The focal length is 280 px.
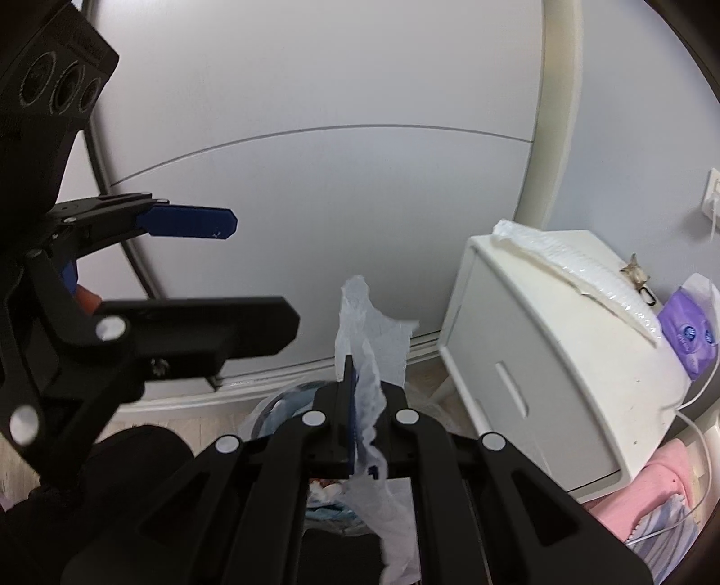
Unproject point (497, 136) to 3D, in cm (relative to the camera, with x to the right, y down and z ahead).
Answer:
(25.7, -29.8, 39.5)

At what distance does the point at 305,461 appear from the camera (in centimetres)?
6.7

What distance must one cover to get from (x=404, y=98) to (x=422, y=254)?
0.311m

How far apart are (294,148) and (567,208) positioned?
574 millimetres

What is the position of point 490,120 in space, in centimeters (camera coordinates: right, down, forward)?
(23.6, -31.5, 37.0)

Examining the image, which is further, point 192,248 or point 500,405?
point 192,248

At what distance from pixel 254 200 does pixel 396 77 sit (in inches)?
11.26

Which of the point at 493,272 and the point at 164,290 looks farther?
the point at 164,290

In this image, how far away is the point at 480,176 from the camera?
0.450 m

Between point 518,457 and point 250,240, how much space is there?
0.459 m

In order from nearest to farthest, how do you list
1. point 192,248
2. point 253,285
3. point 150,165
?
point 150,165, point 192,248, point 253,285

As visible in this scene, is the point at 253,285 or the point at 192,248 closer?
the point at 192,248

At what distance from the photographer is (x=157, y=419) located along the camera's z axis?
2.316 feet

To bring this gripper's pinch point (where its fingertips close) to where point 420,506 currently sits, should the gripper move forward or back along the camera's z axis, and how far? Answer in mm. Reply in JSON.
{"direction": "back", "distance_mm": 79}

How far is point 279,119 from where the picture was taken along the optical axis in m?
0.312

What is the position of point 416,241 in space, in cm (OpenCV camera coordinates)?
(11.7, -11.2, 52.3)

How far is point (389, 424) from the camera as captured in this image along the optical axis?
8.2 cm

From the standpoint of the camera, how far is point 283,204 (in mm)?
405

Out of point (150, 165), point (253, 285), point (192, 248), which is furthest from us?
point (253, 285)

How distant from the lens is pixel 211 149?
31.2cm

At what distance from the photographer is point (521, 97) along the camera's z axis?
13.38 inches

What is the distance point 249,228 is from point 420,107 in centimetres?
33.4

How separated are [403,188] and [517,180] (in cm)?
26.7

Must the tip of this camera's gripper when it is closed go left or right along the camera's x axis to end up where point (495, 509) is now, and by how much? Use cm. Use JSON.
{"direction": "right", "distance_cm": 3.3}

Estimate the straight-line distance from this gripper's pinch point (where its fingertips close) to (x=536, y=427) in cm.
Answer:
28.6

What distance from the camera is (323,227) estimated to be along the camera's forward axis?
453 millimetres

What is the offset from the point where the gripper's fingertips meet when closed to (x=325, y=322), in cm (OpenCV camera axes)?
(-7.2, 1.5, 48.7)
